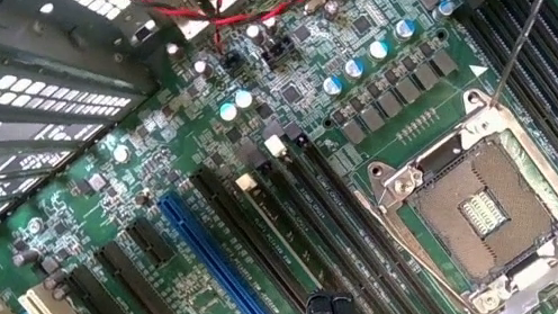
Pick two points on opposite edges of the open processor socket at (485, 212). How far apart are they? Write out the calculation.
Real span ≈ 6.3 cm
Endpoints: (442, 245), (550, 164)
Apparent span = √((550 − 442)² + (245 − 164)²) = 135 px
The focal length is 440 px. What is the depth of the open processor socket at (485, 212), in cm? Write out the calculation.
Depth = focal length × real span / apparent span = 440 × 6.3 / 135 = 20.5 cm
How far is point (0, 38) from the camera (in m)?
0.11
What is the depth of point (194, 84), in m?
0.21
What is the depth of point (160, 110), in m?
0.21
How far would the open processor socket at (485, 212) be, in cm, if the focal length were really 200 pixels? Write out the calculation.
Depth = focal length × real span / apparent span = 200 × 6.3 / 135 = 9.3 cm
